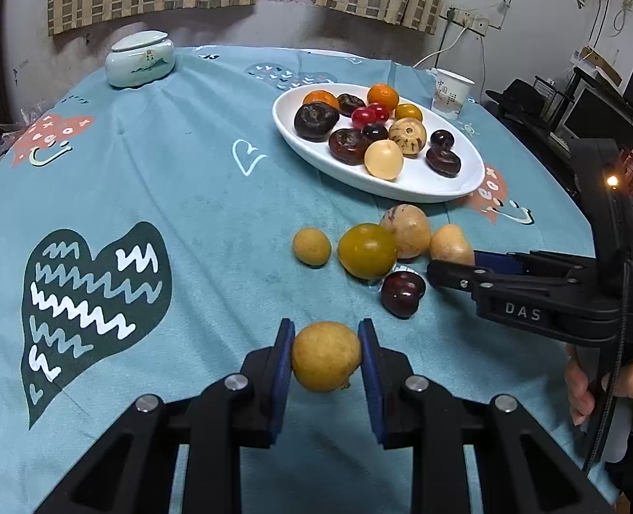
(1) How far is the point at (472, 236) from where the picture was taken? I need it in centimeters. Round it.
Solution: 26
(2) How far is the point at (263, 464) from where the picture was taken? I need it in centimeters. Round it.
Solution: 12
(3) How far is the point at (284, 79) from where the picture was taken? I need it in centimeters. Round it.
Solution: 45
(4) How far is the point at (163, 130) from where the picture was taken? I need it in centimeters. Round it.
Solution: 29
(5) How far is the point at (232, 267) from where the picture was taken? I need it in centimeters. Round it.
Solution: 20
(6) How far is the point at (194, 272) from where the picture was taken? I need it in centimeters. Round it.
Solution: 19
